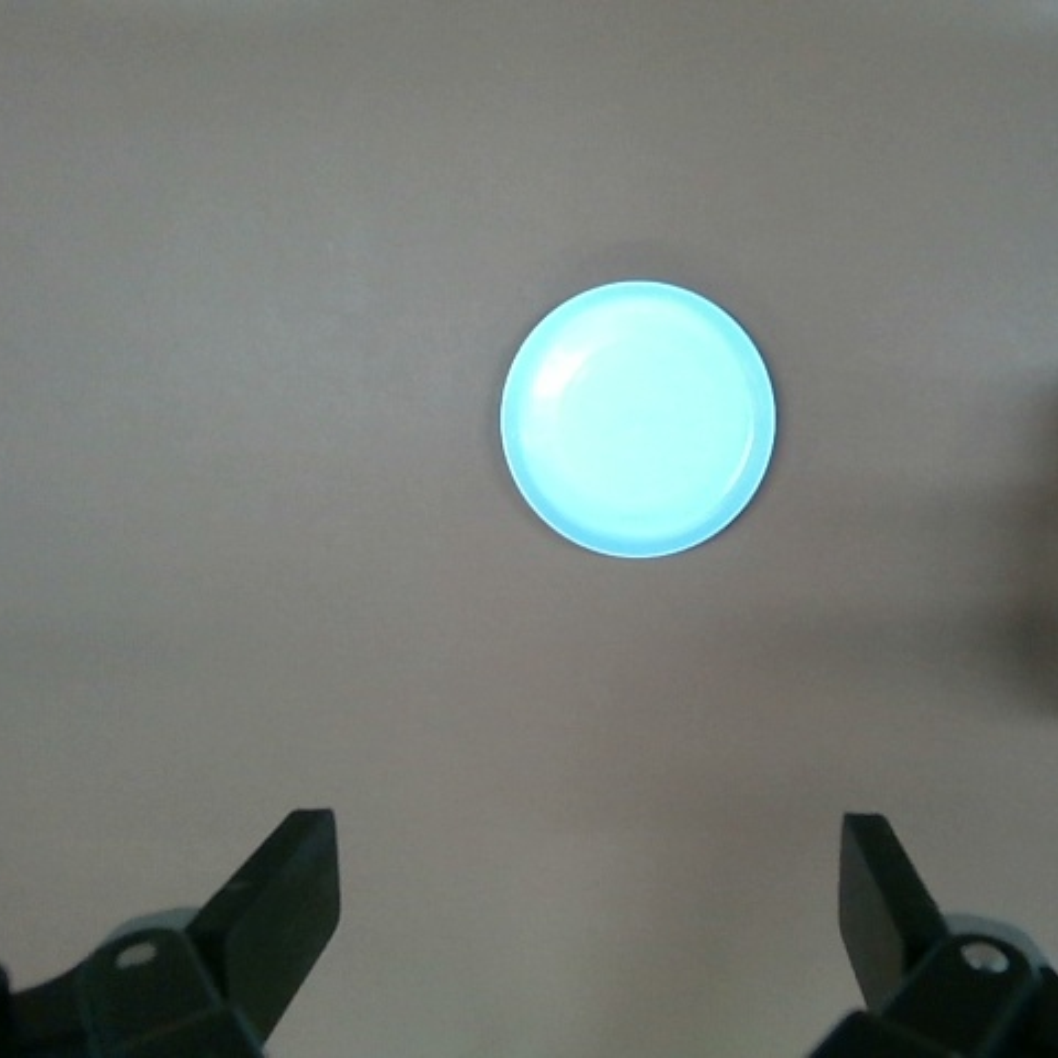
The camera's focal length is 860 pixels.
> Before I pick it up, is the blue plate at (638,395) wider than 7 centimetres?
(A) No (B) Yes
(B) Yes
